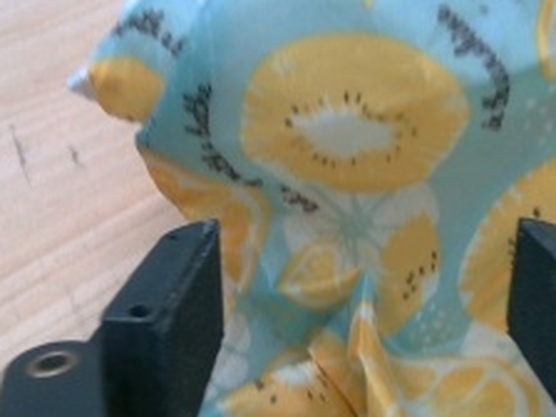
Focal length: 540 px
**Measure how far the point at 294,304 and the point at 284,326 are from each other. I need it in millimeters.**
7mm

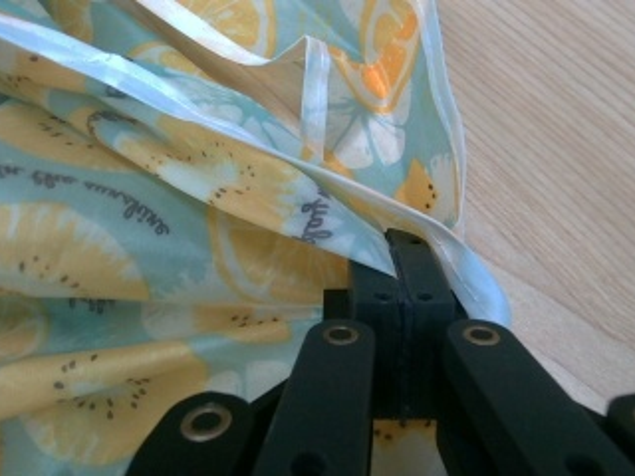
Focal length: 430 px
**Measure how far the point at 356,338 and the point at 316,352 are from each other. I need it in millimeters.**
7mm

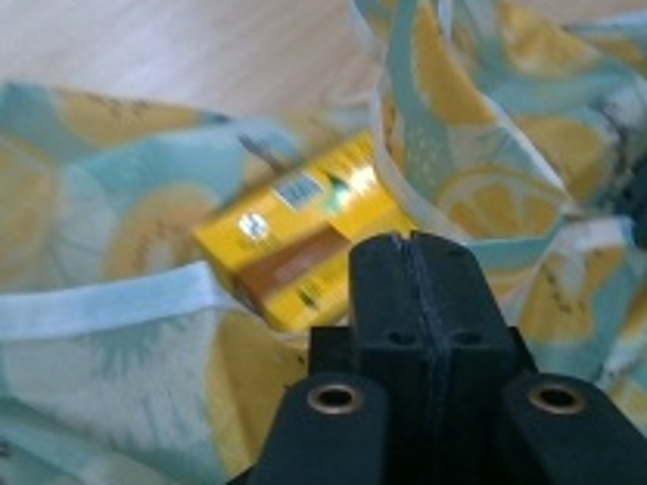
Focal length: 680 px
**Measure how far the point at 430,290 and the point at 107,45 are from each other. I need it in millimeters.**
358mm

